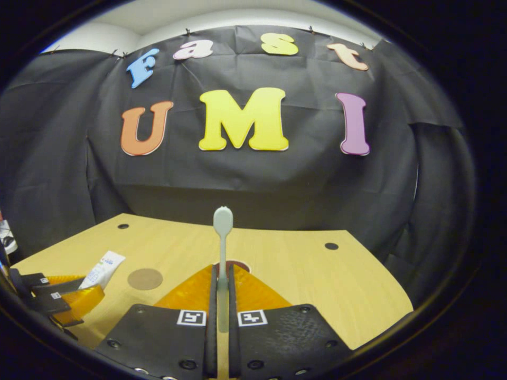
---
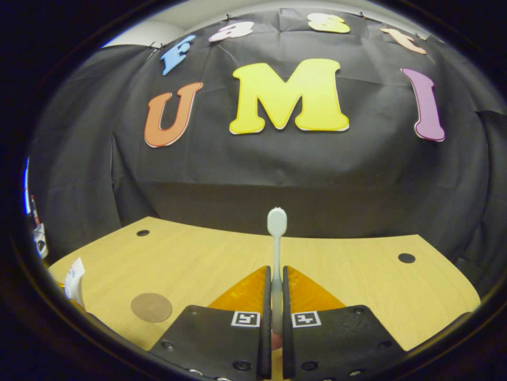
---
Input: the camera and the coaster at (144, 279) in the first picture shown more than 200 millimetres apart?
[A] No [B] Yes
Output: B
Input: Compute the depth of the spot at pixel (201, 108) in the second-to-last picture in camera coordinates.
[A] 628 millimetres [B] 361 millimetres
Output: A
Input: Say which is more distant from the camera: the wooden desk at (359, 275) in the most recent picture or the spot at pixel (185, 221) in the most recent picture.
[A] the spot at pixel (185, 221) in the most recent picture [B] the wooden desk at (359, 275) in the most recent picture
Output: A
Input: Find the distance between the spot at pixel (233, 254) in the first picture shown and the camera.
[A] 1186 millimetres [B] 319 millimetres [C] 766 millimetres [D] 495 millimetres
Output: D
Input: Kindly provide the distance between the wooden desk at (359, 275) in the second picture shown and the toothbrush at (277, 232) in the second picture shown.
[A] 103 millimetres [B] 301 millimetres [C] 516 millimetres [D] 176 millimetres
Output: B
